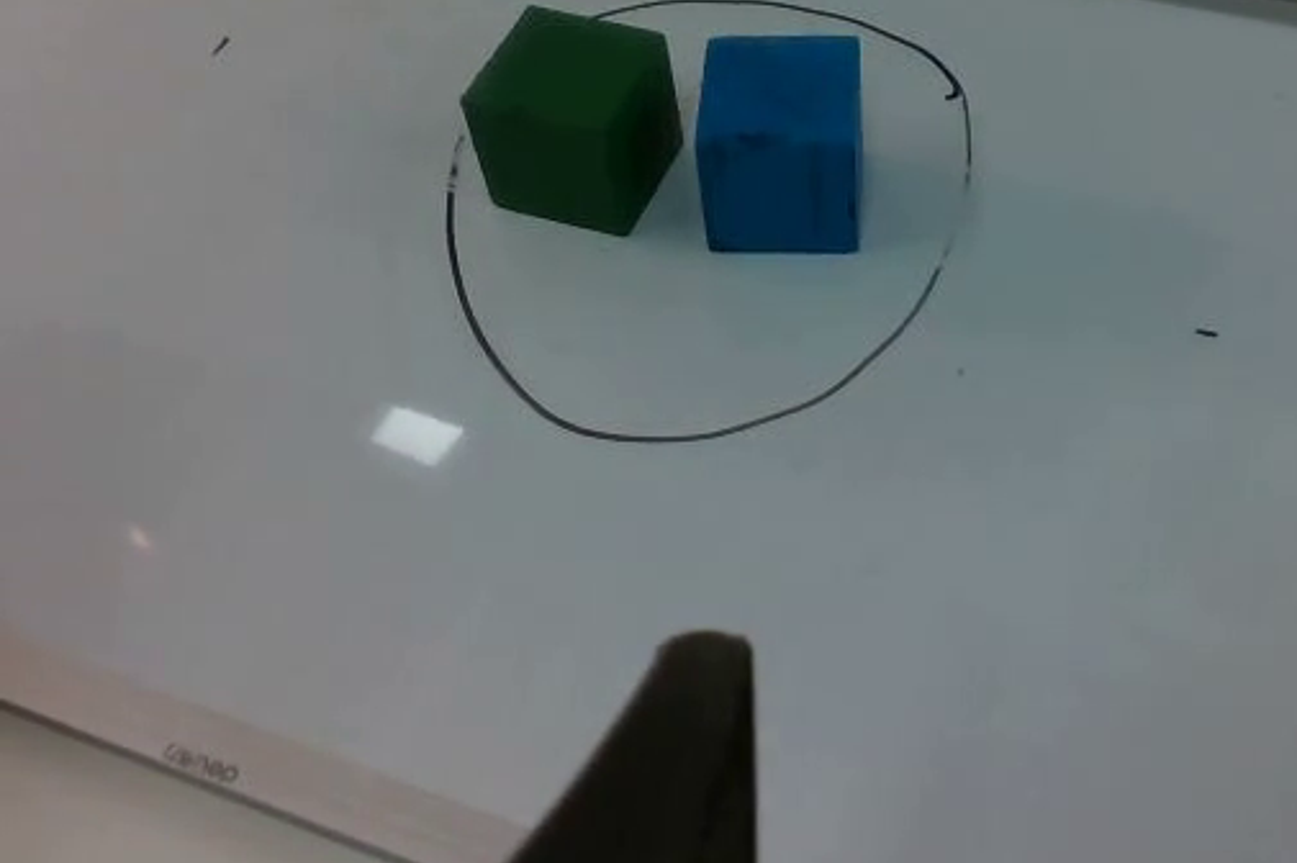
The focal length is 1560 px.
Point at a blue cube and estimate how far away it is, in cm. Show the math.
Pixel: (779, 119)
Edge pixels: (778, 37), (778, 250)
Size in the image = 250 - 37 = 213 px
Actual size ~ 6.8 cm
Distance from the camera = focal length * actual size / size in the image = 1560 * 6.8 / 213 = 49.8 cm
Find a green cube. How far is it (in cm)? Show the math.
Pixel: (574, 106)
Edge pixels: (549, 219), (593, 21)
Size in the image = sqrt((593 - 549)**2 + (219 - 21)**2) = 203 px
Actual size ~ 6.6 cm
Distance from the camera = focal length * actual size / size in the image = 1560 * 6.6 / 203 = 50.7 cm
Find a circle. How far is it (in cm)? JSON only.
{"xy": [658, 340], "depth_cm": 49.2}
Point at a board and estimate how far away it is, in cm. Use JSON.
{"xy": [1069, 486], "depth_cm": 45.1}
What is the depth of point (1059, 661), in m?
0.415
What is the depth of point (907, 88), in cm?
56.7
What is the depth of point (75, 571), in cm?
44.5
